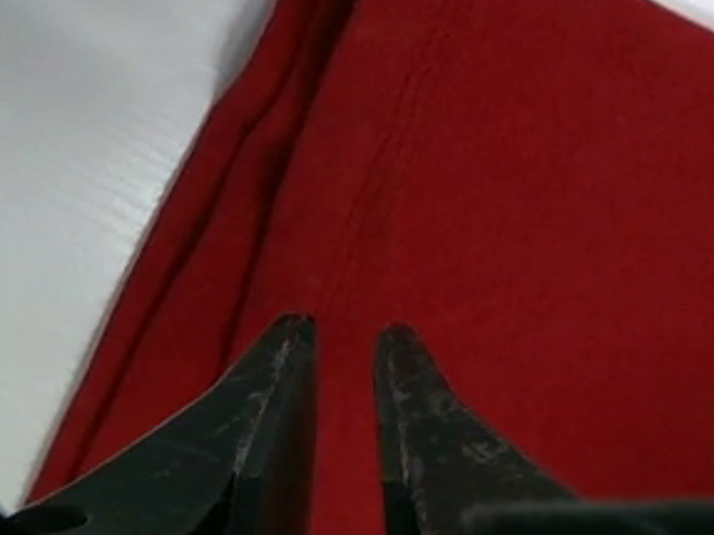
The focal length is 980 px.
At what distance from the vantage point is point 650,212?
239 millimetres

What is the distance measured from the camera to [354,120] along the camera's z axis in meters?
0.203

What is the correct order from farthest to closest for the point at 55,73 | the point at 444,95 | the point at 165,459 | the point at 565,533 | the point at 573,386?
the point at 573,386 > the point at 444,95 > the point at 55,73 > the point at 165,459 > the point at 565,533

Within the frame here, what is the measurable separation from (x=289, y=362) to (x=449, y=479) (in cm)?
4.3

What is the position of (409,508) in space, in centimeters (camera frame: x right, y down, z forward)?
(0.4, 1.9, 7.7)

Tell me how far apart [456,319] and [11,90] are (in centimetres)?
11.1

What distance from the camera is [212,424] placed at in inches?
3.90

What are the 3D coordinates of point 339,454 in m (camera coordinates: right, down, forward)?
(-0.004, 0.046, 0.245)

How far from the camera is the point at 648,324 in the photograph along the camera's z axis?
0.253 meters

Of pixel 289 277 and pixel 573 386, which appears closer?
pixel 289 277

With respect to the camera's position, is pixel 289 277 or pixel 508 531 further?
pixel 289 277

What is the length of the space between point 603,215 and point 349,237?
0.064m

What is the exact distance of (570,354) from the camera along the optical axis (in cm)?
24.9

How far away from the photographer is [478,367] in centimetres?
24.2

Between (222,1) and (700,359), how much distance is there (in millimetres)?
164

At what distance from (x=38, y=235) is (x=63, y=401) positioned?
4.1 centimetres

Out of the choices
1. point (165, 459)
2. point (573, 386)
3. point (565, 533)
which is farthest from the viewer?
point (573, 386)

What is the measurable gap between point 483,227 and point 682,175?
2.14 inches

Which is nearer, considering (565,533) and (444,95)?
(565,533)

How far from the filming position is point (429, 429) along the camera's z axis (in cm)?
9.7

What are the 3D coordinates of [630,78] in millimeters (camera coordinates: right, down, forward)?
(63, -43, 219)

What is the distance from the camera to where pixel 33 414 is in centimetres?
21.7

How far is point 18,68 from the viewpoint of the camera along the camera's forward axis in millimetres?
180
